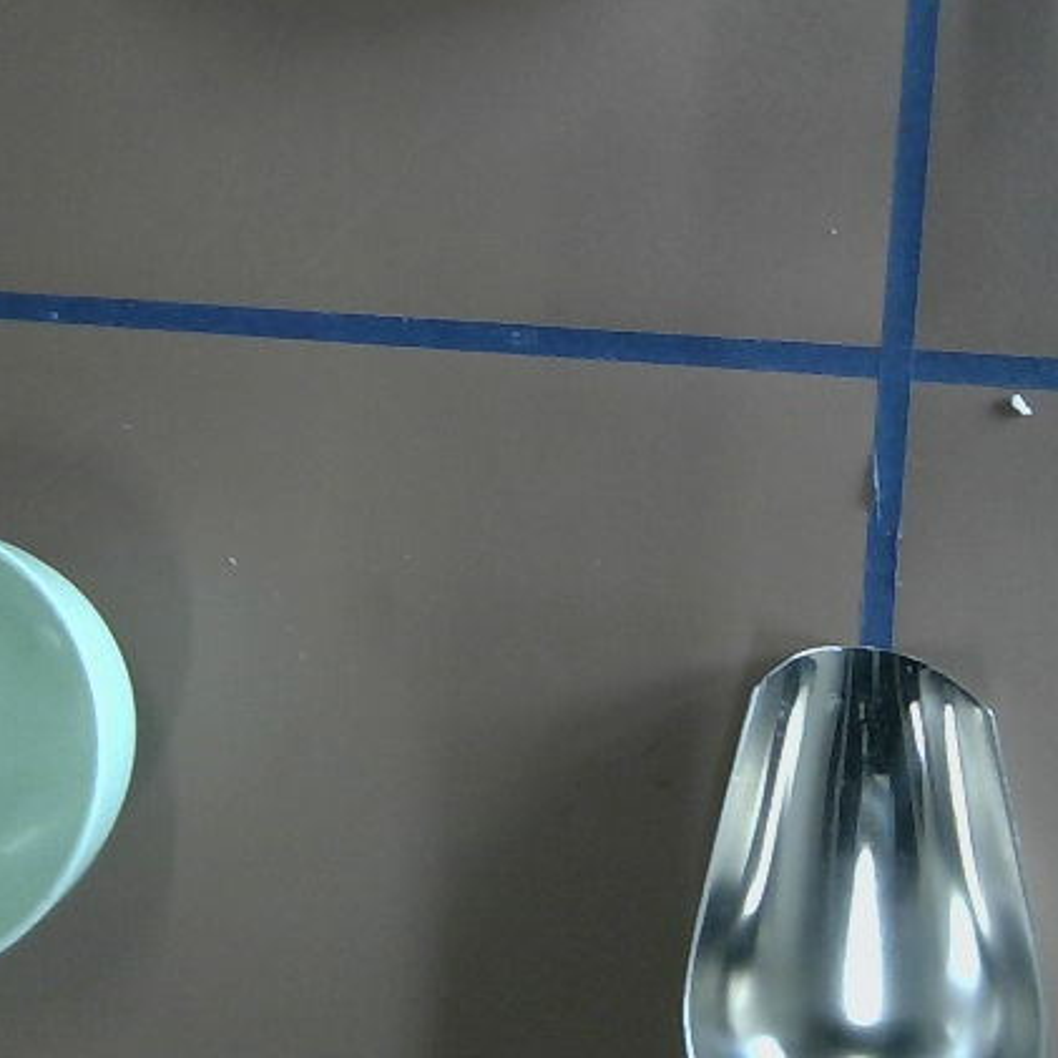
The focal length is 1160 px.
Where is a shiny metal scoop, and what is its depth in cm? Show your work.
Location: (870, 880)
Opposite edges: (712, 851), (1016, 851)
Size in pixels = 1016 − 712 = 304 px
Actual size ≈ 8.8 cm
Depth = focal length × actual size ÷ size in pixels = 1160 × 8.8 ÷ 304 = 33.6 cm
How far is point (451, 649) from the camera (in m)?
0.379
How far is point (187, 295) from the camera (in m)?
0.399
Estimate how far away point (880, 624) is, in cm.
36.2
